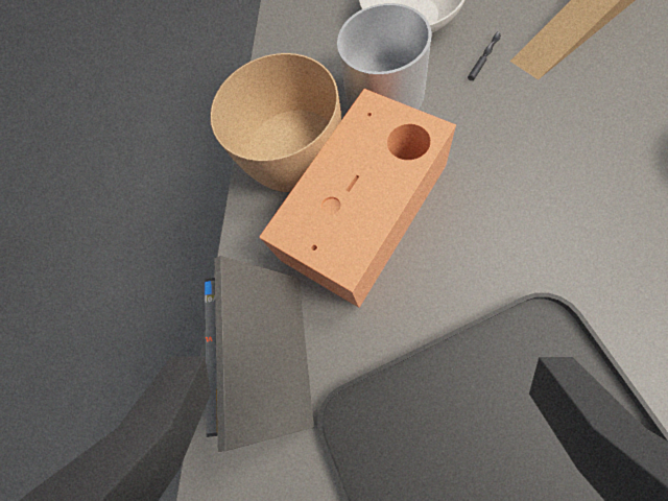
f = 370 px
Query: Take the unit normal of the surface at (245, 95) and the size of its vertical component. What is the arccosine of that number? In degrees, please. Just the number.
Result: 85
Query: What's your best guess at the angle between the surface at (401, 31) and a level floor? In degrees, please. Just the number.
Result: 90
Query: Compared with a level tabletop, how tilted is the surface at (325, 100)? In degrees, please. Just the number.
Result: 81
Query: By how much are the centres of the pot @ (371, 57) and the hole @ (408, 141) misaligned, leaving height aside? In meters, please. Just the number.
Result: 0.131
